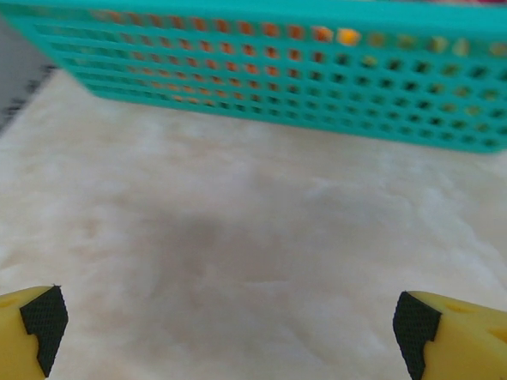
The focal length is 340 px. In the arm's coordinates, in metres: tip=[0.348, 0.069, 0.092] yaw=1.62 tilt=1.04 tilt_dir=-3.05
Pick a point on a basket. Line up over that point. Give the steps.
Basket: at (301, 69)
Spot straight below the gripper: (239, 346)
Error right in the image: about 0.033 m
Error up in the image: about 0.109 m
Image right, in the arm's axes = (cos(yaw), sin(yaw)) = (cos(1.62), sin(1.62)) = (-0.049, 0.999)
Image up, in the arm's axes = (-sin(yaw), cos(yaw)) = (-0.999, -0.049)
Move = error right * image right + error up * image up = 0.033 * (-0.049, 0.999) + 0.109 * (-0.999, -0.049) = (-0.111, 0.028) m
Target = tip + move = (0.348, 0.069) + (-0.111, 0.028) = (0.237, 0.097) m
Distance to move = sqrt((-0.111)^2 + 0.028^2) = 0.114 m
Lined up before the move (within 0.02 m)? 0.114 >= 0.02, so no
